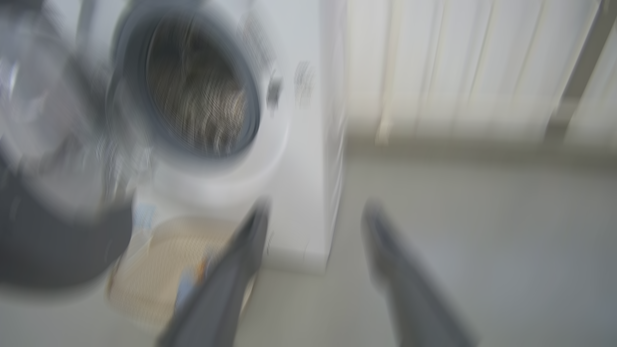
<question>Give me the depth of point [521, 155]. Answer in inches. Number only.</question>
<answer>40.9</answer>
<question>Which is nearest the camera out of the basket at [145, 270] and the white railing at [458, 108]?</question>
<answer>basket</answer>
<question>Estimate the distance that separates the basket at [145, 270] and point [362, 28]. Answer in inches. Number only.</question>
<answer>47.7</answer>
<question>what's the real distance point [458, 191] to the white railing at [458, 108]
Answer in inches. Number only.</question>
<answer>18.4</answer>
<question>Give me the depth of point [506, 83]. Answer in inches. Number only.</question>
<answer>41.3</answer>
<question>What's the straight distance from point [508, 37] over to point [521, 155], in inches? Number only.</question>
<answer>20.2</answer>
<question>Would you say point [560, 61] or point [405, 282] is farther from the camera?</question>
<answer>point [560, 61]</answer>
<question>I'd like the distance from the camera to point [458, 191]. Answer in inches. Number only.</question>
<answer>35.7</answer>
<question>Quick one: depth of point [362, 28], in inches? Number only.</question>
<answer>42.4</answer>
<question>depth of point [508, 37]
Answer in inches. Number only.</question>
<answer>38.1</answer>
